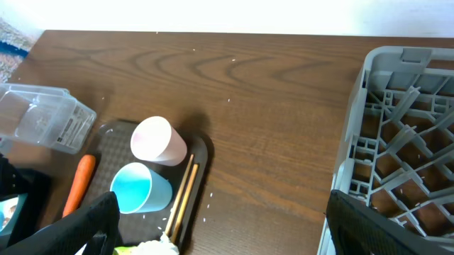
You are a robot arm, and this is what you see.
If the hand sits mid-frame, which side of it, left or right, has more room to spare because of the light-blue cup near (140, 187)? right
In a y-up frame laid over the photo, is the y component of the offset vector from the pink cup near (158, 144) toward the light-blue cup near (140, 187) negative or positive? negative
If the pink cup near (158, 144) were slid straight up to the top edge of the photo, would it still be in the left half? yes
